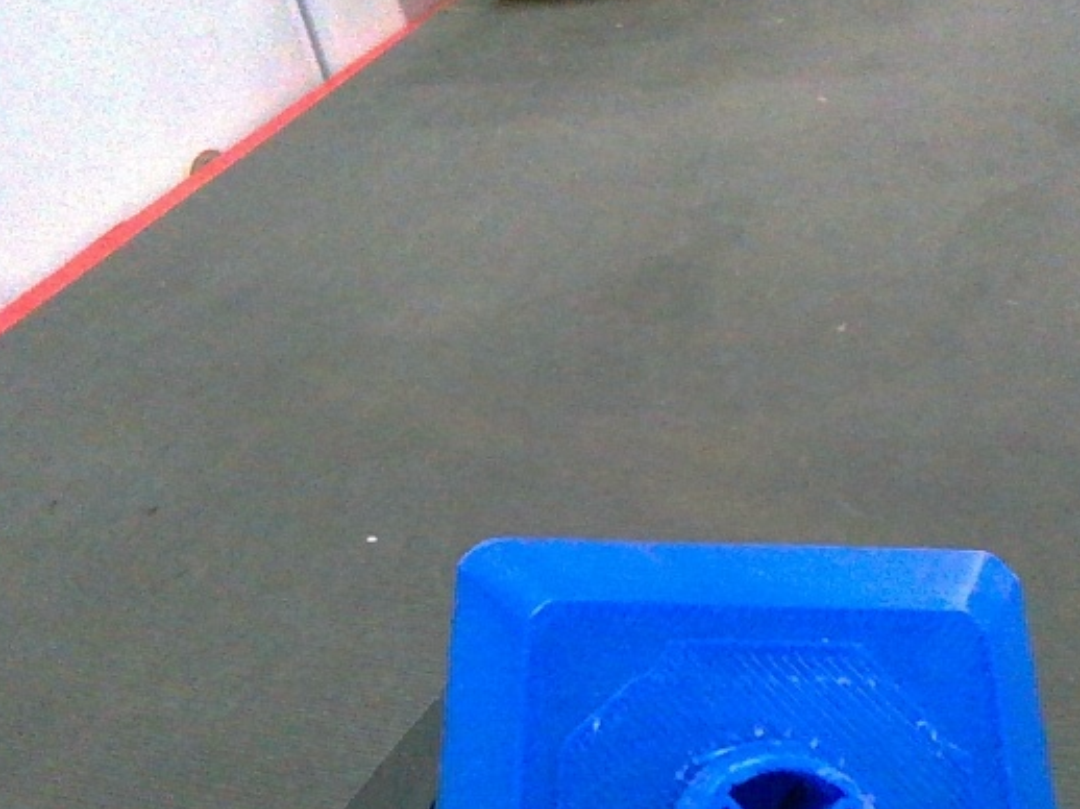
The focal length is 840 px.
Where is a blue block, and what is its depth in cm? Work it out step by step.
Location: (747, 757)
Opposite edges: (443, 753), (1045, 753)
Apparent span = 1045 - 443 = 602 px
Actual span: about 4.6 cm
Distance from the camera = focal length * actual span / apparent span = 840 * 4.6 / 602 = 6.4 cm
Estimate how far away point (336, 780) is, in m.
0.325
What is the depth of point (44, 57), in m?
0.747
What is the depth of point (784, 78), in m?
0.877
